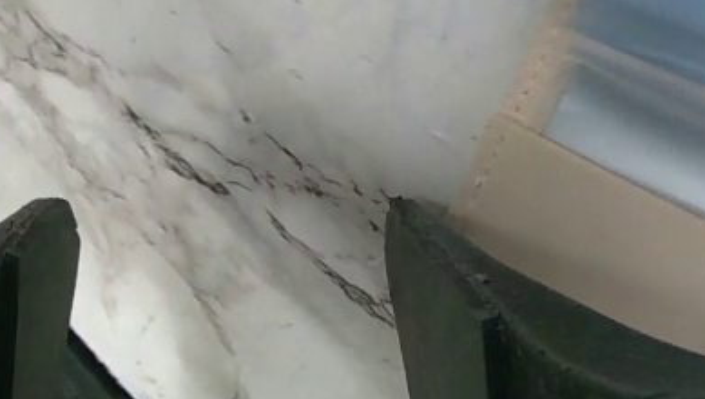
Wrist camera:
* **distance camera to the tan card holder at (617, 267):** 0.143 meters
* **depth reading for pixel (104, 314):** 0.200 meters
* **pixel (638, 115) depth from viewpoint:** 0.131 meters
